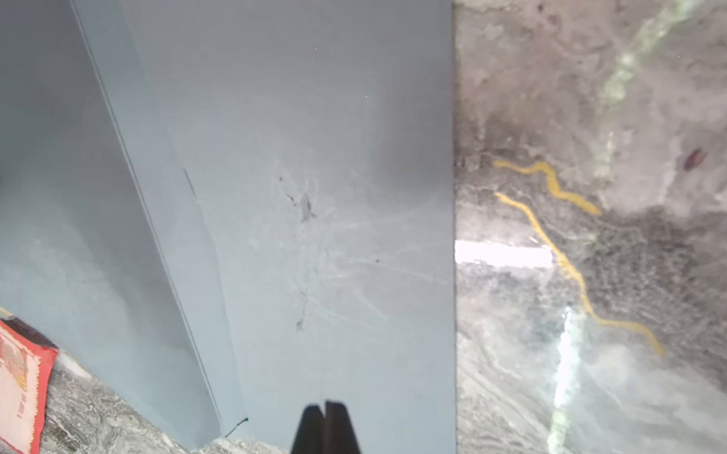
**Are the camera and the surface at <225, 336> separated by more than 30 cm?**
no

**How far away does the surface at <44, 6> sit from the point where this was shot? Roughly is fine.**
Roughly 12 cm from the viewpoint.

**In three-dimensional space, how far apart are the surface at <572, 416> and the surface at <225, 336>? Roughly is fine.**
Roughly 13 cm.

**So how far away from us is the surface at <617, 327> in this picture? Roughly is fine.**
It's 13 cm away.

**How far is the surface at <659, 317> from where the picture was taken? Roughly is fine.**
About 12 cm.

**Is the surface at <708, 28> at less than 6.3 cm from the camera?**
no

